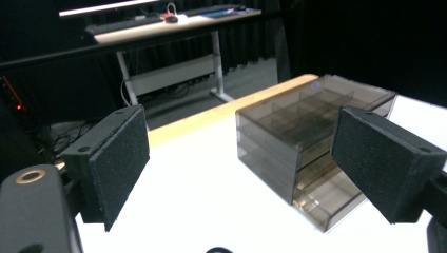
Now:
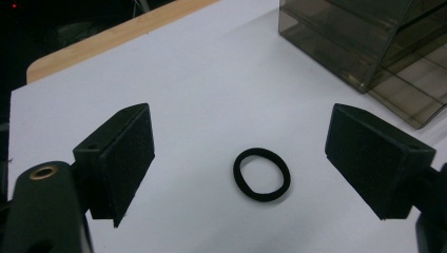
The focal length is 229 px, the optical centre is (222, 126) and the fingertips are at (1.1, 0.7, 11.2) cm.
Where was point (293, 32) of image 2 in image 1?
[247, 158]
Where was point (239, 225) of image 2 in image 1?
out of view
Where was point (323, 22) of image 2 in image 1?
[260, 155]
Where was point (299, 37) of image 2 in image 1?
[251, 162]
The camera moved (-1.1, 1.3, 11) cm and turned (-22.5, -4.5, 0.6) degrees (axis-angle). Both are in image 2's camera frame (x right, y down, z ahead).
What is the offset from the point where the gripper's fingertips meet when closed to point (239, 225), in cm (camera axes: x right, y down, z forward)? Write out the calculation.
Match in image 1: out of view, so can't triangulate
Depth by eye ≈ 16.9 cm
Right of the camera = (x − centre x) × depth ÷ focal length = (239 − 222) × 16.9 ÷ 229 = 1.3 cm
Down from the camera = (y − centre y) × depth ÷ focal length = (225 − 126) × 16.9 ÷ 229 = 7.3 cm
Offset = (right, down, depth) − fingertips = (1.3, 7.3, 16.9) − (1.1, 0.7, 11.2) = (0.2, 6.6, 5.7) cm
Between the fingers? no
